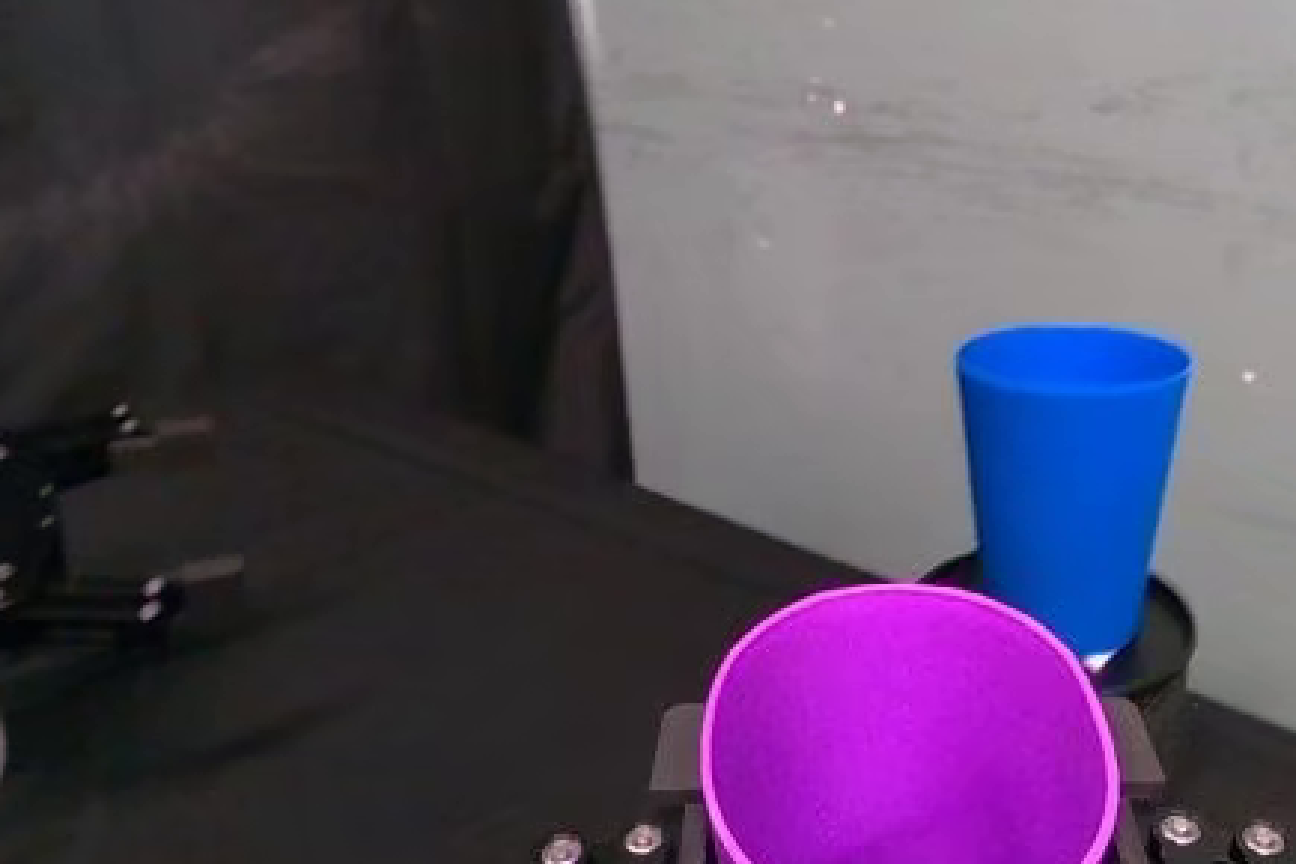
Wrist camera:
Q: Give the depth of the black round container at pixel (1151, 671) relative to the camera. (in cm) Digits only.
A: 31.6
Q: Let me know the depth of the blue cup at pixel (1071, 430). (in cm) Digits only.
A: 29.5
